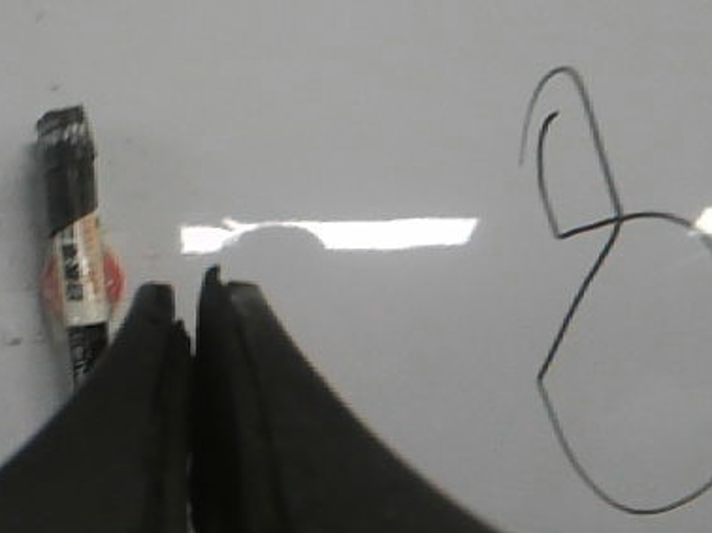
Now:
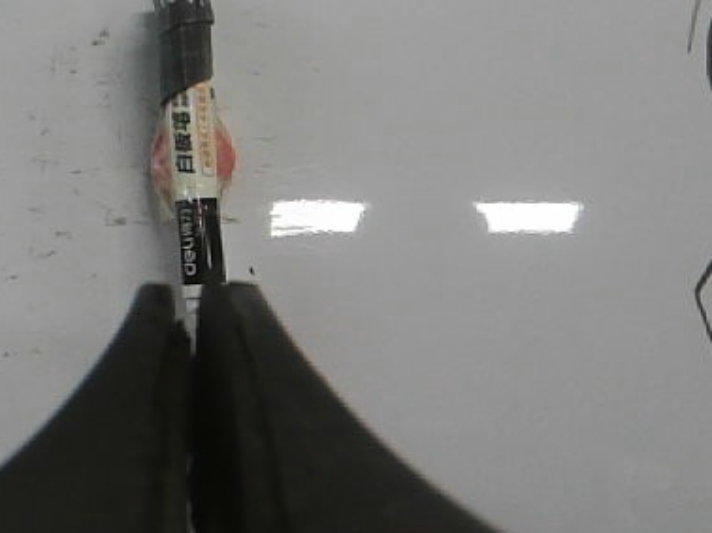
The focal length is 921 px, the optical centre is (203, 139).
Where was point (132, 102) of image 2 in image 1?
[23, 228]
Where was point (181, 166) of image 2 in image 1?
[71, 294]
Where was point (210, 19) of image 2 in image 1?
[92, 154]
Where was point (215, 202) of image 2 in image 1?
[104, 325]
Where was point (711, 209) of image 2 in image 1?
[545, 305]
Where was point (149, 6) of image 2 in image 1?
[35, 138]
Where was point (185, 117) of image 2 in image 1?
[73, 248]
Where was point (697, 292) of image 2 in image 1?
[540, 380]
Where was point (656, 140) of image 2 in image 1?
[496, 244]
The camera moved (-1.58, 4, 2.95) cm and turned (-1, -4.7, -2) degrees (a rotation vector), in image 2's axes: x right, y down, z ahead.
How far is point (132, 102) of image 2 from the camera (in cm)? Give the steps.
In image 1: (23, 228)
Lens distortion: small
Without the rotation = (23, 228) rotated by (1, 4.7, 2) degrees = (98, 206)
Shift in y = 206 − 102 = 104 px
Pixels from centre = 206 − 139 = 67 px
Depth = (focal length × move down − pixels from centre × move ahead) / shift = (921 × 4 − 67 × 2.95) / 104 = (3684 − 197.65) / 104 = 3486.35 / 104 = 33.5 cm
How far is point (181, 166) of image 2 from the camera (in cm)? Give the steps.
In image 1: (71, 294)
Lens distortion: small
Without the rotation = (71, 294) rotated by (1, 4.7, 2) degrees = (143, 273)
Shift in y = 273 − 166 = 107 px
Pixels from centre = 273 − 139 = 134 px
Depth = (focal length × move down − pixels from centre × move ahead) / shift = (921 × 4 − 134 × 2.95) / 107 = (3684 − 395.3) / 107 = 3288.7 / 107 = 30.7 cm
